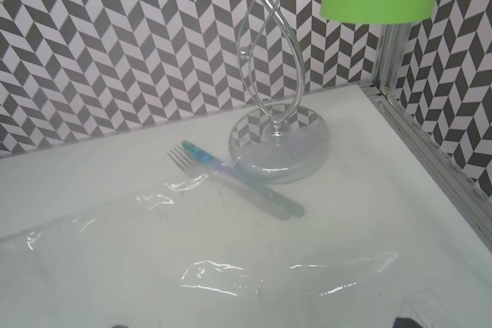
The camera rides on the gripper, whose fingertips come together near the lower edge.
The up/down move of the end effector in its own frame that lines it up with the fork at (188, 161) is 7.2 centimeters down.
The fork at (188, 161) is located 32.0 centimeters from the end effector's fingertips.
